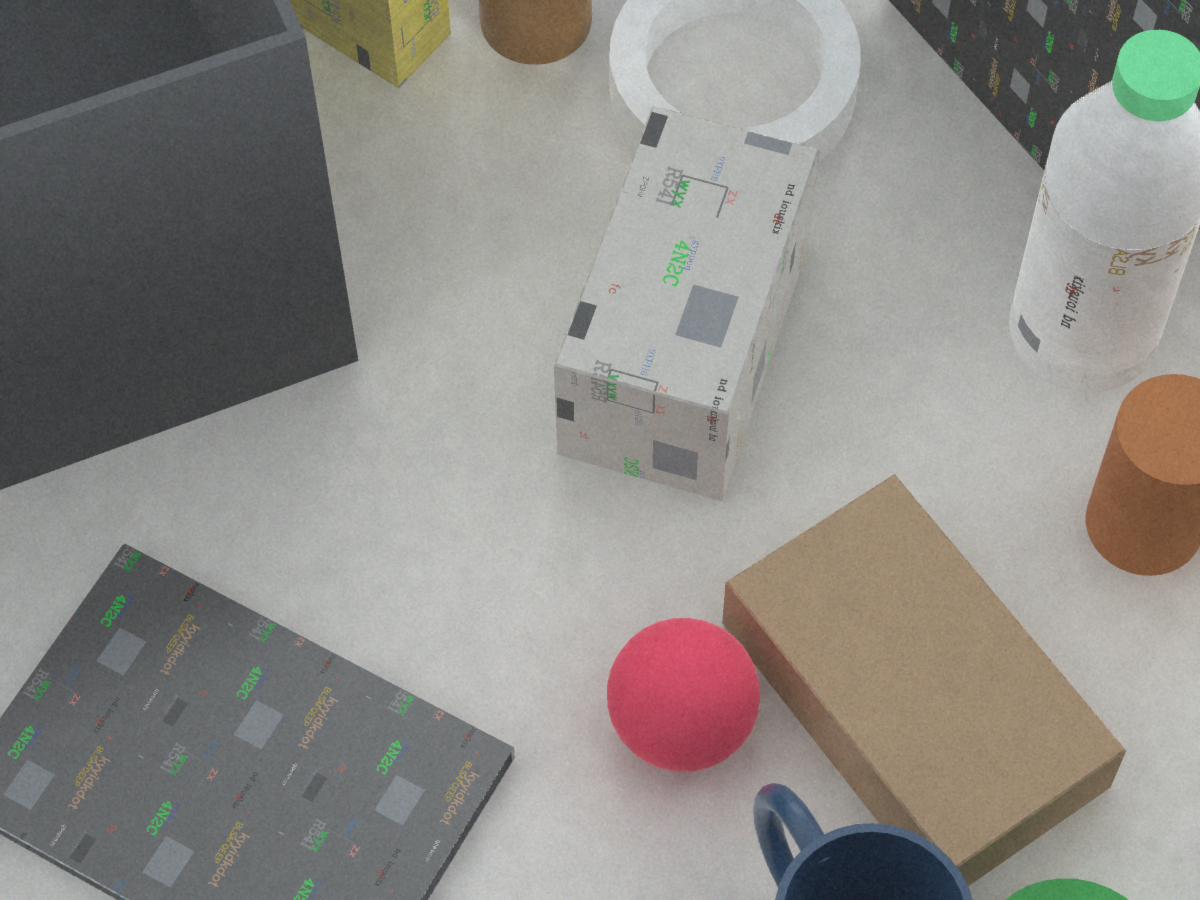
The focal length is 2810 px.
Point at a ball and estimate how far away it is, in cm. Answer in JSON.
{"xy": [683, 694], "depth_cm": 101.0}
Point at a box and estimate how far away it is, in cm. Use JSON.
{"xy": [920, 681], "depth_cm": 102.9}
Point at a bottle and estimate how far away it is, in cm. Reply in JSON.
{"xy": [1113, 221], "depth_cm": 102.0}
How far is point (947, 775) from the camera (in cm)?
101.2
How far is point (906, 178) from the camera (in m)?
1.178
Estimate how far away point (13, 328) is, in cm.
102.0
